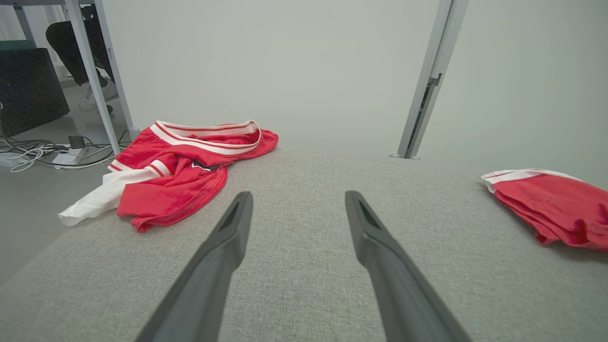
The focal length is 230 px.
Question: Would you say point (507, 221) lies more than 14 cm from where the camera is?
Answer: yes

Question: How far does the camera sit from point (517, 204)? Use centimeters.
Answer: 29.7

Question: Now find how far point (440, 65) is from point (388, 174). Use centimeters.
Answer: 49.5

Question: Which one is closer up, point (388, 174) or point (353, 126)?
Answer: point (388, 174)

